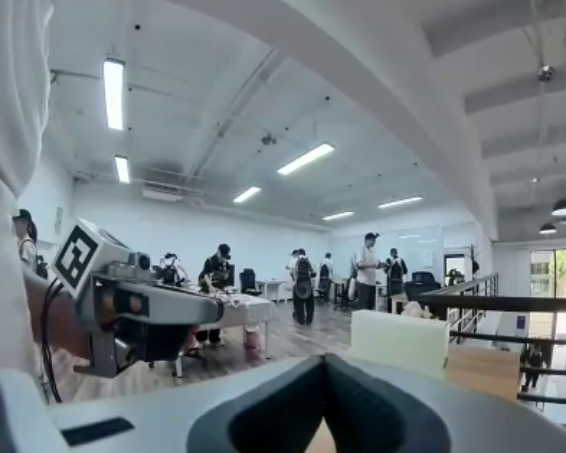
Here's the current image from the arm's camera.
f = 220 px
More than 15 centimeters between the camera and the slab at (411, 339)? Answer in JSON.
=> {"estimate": true}
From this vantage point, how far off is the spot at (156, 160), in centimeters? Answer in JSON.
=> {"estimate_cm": 453.8}
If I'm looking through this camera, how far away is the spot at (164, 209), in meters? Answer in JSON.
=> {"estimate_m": 5.679}
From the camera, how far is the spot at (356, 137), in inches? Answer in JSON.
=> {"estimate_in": 151.9}
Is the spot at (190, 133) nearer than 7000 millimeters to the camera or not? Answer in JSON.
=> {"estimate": true}
